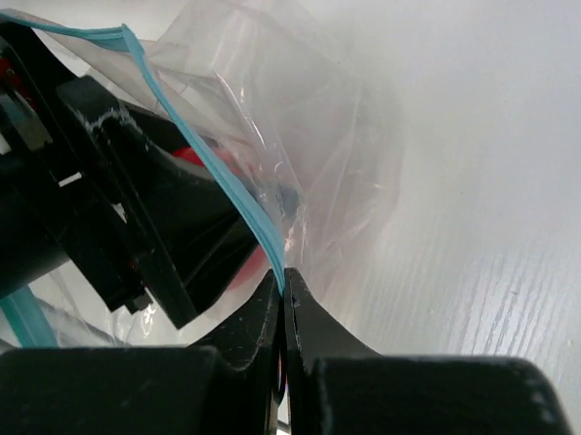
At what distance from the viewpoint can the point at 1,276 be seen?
0.127m

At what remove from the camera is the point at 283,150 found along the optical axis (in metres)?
0.275

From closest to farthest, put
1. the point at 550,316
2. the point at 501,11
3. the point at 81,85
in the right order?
the point at 81,85 → the point at 550,316 → the point at 501,11

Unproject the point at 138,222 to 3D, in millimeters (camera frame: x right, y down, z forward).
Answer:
(-50, 2, 125)

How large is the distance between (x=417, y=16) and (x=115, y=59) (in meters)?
0.196

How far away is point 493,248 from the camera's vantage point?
229mm

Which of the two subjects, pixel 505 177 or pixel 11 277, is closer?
pixel 11 277

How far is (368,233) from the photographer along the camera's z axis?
25.1cm

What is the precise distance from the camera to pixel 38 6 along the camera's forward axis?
0.365 m

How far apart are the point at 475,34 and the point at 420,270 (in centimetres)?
15.8

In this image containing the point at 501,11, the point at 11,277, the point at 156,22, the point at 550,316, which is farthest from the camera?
the point at 156,22

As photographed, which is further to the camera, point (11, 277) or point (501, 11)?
point (501, 11)

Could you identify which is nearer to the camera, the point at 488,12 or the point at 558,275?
the point at 558,275

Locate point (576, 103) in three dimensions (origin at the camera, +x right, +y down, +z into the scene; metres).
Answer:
(0.171, -0.068, 0.226)

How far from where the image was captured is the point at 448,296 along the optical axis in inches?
9.16

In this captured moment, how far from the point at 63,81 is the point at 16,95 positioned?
0.145ft

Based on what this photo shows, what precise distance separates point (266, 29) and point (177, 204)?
0.208 meters

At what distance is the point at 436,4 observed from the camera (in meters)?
0.258

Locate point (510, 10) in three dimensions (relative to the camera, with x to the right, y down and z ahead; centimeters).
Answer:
(14.1, -13.3, 24.4)

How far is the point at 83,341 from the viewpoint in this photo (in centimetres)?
31.8

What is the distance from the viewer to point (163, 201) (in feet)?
0.432

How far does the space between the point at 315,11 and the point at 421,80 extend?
9.6 centimetres

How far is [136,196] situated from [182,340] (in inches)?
7.78
